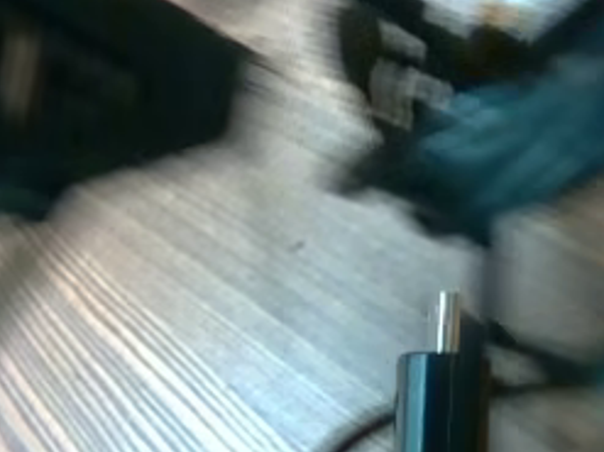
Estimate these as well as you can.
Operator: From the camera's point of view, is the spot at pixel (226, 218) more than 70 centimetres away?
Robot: No.
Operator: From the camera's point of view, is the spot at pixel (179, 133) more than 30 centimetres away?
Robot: No.
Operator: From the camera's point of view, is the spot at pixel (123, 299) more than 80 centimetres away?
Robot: No.
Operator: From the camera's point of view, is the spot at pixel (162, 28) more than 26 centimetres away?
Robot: No.
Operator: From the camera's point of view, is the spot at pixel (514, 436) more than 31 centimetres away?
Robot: No.
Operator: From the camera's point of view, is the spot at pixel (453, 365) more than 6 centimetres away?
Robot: Yes.
